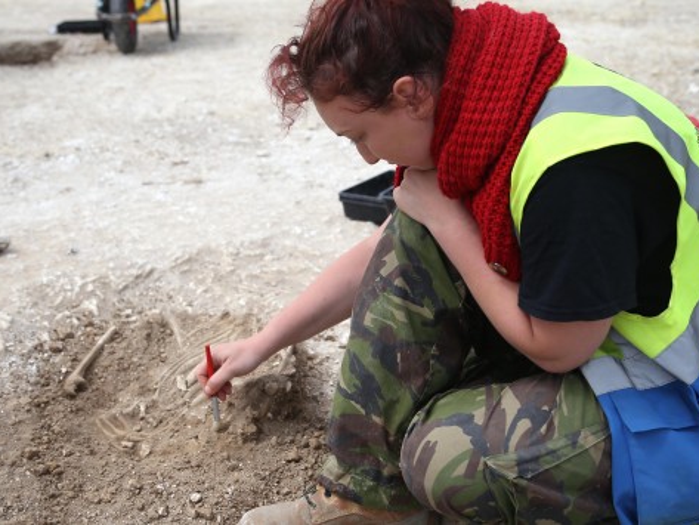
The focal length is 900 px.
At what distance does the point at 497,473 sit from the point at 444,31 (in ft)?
2.35

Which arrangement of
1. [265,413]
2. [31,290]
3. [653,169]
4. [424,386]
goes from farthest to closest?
1. [31,290]
2. [265,413]
3. [424,386]
4. [653,169]

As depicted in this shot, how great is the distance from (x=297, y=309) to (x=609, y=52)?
414cm

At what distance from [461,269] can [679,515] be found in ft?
1.77

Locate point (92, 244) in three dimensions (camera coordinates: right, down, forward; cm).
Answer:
(-89, -6, 307)

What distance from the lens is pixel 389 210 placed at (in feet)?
10.1

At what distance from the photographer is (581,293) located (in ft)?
4.24

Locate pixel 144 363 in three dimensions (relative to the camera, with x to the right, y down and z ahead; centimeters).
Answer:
(-58, 28, 250)

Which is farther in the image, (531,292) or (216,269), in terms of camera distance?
(216,269)

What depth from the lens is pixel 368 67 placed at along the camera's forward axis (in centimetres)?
136

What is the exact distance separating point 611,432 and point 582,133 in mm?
489

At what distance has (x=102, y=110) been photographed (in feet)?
15.6

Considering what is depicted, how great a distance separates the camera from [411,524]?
5.88ft

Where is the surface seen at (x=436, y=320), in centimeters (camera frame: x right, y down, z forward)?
(16, 10, 163)

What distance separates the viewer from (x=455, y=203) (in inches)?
59.4

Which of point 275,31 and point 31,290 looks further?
point 275,31

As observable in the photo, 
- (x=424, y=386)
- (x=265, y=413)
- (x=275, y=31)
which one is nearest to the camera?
(x=424, y=386)

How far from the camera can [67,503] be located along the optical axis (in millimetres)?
2016

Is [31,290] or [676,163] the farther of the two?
[31,290]

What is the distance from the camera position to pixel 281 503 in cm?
183

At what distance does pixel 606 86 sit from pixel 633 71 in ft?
12.6

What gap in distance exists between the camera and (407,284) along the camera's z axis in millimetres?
1626

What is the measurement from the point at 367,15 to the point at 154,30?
6.03 metres
